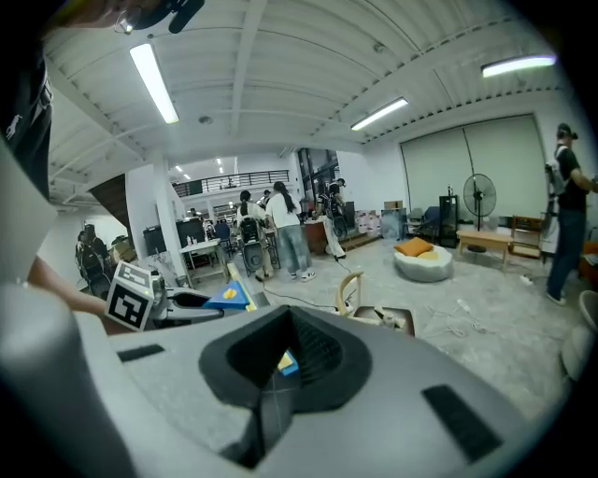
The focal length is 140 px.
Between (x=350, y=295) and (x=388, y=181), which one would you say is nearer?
(x=350, y=295)

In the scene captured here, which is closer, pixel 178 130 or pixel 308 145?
pixel 178 130

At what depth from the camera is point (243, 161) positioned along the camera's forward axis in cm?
443.3

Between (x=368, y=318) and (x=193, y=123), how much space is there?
10.858ft

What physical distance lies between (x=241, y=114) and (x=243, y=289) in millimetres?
2794

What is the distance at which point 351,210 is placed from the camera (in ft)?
13.992

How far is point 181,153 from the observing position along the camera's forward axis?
6.843 feet

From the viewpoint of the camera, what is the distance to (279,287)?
2.107 m

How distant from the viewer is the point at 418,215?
2919 mm

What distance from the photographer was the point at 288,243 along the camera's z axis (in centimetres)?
212.9

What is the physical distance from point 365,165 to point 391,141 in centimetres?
111.4

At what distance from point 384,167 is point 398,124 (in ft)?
4.140

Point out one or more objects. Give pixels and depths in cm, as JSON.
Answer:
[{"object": "squeegee", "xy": [229, 296], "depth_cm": 25.7}]

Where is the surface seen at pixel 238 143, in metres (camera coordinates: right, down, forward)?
(-1.072, -1.924, 2.419)

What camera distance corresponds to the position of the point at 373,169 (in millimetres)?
3769

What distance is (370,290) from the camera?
5.091 feet

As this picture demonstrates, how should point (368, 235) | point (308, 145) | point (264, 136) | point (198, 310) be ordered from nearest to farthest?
point (198, 310), point (264, 136), point (308, 145), point (368, 235)

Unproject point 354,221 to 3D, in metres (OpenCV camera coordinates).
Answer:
(2.012, -0.558, 4.319)
